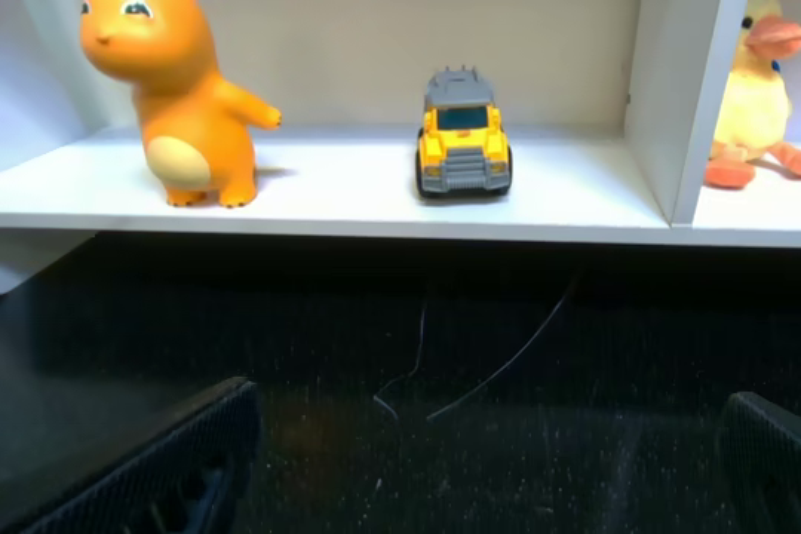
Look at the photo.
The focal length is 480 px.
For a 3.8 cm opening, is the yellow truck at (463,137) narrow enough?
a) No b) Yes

a

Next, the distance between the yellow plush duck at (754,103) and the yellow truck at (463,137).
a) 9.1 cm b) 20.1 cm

b

